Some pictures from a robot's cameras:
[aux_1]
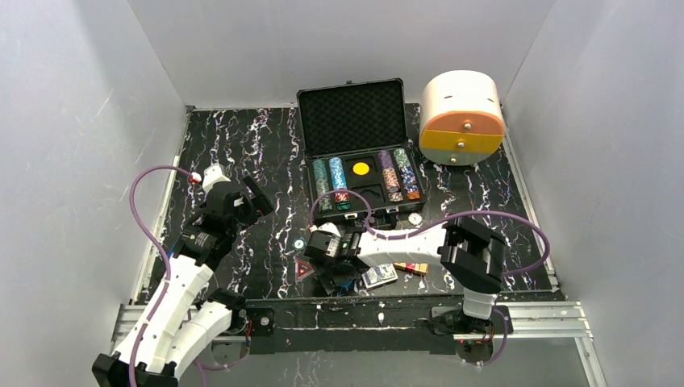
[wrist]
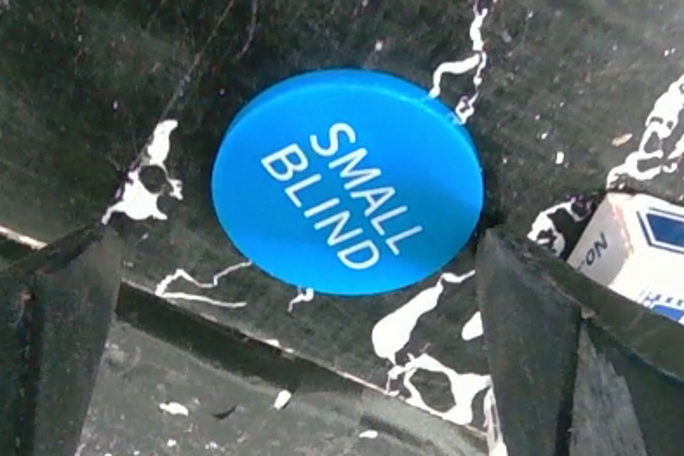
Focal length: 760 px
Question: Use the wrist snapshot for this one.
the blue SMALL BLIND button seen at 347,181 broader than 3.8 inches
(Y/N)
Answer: N

